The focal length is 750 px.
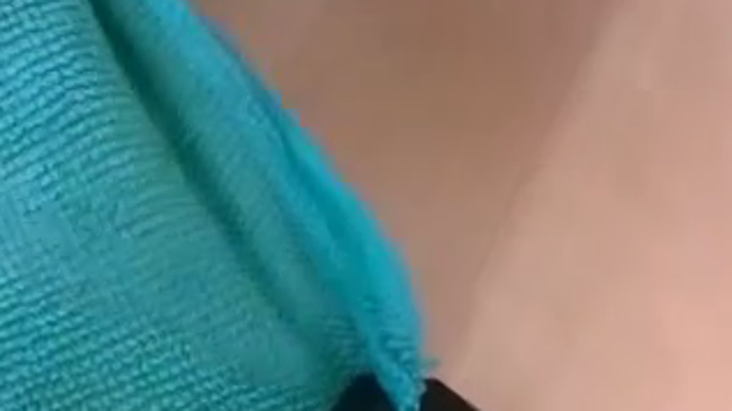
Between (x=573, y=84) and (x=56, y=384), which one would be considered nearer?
(x=56, y=384)

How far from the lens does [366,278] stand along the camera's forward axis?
10.9cm

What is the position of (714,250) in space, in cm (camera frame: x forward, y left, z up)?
(12.4, -5.7, -0.8)

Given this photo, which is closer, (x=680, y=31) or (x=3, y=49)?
(x=3, y=49)

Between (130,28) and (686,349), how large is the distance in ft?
0.327

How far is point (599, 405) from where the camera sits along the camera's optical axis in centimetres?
11.0

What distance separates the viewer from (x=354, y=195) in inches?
4.44

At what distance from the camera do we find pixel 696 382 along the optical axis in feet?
0.378

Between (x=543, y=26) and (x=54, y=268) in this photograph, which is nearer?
(x=54, y=268)

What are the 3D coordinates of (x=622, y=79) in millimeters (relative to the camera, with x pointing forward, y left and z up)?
(132, -43, 21)

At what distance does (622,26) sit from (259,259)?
0.075m

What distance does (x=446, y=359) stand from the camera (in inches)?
4.22

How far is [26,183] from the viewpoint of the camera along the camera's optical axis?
10.9cm

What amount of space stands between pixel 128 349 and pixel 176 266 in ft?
0.046

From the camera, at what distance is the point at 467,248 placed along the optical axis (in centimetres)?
11.4

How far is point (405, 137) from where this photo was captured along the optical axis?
119 mm

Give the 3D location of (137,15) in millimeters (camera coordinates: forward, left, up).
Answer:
(118, 35, 29)

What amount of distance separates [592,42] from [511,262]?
0.043 m

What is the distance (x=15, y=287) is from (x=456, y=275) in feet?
0.210

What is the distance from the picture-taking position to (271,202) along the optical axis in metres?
0.113
